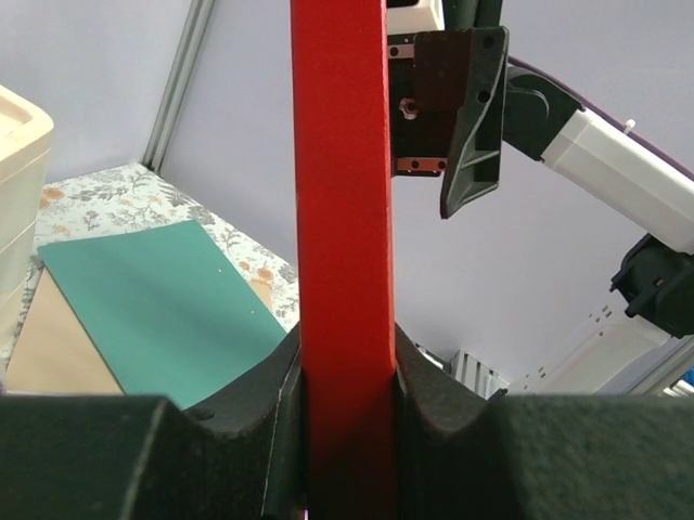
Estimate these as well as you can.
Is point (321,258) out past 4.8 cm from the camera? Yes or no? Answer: Yes.
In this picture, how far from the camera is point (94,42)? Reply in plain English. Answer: Roughly 68.1 cm.
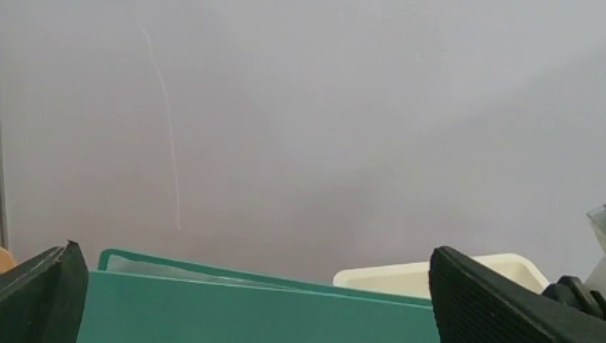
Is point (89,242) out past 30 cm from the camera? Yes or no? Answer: Yes.
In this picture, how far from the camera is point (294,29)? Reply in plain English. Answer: Roughly 64.7 cm.
